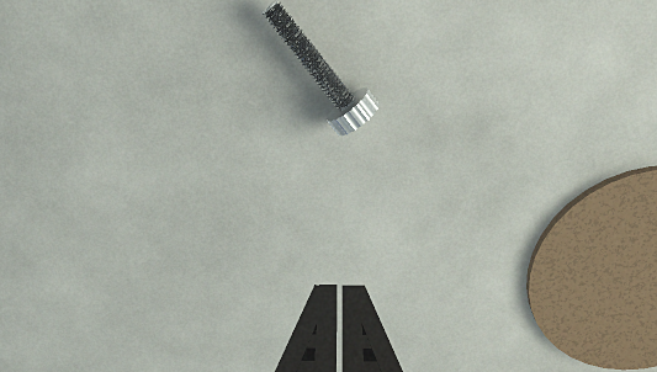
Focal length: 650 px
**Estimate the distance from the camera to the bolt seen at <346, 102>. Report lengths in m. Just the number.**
0.233

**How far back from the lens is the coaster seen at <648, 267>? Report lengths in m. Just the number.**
0.271

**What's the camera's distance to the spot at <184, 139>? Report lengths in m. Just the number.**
0.253

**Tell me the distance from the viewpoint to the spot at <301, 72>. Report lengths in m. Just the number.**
0.241

